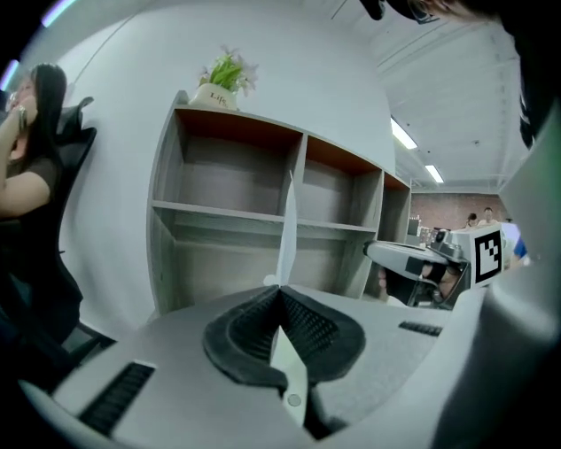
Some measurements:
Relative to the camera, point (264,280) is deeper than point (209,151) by ten centimetres.
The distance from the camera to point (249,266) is forty-one centimetres.
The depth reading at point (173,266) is thirty-two centimetres.
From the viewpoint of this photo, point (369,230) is thirty-eight centimetres away.
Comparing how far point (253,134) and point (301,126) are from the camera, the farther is point (301,126).
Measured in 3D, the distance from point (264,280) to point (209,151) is forty-four centimetres.
